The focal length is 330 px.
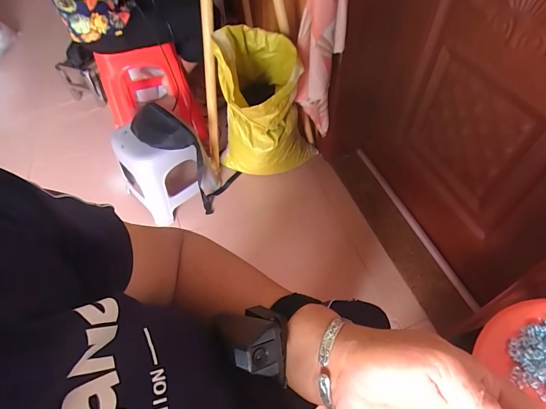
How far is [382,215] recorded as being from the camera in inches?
48.71

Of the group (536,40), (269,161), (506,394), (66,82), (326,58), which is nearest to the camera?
(506,394)

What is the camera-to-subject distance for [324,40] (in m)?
1.010

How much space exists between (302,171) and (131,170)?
0.686m

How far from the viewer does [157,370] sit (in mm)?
184

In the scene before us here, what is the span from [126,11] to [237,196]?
0.758m

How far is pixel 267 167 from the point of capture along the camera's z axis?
1376mm

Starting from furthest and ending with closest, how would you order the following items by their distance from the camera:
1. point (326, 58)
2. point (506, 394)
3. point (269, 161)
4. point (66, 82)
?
point (66, 82) > point (269, 161) > point (326, 58) > point (506, 394)

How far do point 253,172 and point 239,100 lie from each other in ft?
1.301

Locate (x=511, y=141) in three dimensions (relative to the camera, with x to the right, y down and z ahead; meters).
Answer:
(0.590, -0.155, 0.816)

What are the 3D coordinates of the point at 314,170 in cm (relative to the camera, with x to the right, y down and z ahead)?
(18.1, -14.6, 142.0)

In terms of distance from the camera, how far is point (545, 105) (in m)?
0.693

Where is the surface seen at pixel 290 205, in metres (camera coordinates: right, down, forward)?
(0.075, 0.006, 1.375)

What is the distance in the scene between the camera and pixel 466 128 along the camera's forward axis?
3.078ft

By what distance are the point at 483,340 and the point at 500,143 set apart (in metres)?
0.731

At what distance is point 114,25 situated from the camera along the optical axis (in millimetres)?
1075

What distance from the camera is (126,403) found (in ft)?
0.531

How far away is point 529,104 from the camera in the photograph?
2.401 feet

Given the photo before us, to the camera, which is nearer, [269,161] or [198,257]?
[198,257]

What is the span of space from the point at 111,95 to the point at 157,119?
1.364ft

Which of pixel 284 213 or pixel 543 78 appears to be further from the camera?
pixel 284 213

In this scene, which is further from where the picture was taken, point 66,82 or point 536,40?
point 66,82

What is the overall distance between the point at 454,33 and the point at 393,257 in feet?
2.403
